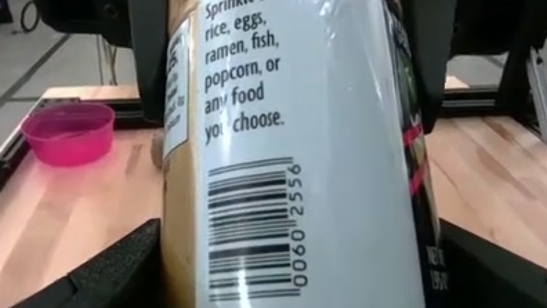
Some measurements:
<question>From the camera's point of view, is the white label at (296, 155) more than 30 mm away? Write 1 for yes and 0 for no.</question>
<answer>1</answer>
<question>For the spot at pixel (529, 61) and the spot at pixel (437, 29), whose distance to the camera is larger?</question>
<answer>spot at pixel (529, 61)</answer>
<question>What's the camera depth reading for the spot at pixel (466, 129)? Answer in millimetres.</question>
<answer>679</answer>
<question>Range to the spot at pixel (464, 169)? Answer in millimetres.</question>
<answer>579</answer>
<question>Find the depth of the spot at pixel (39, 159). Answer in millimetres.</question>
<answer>566</answer>
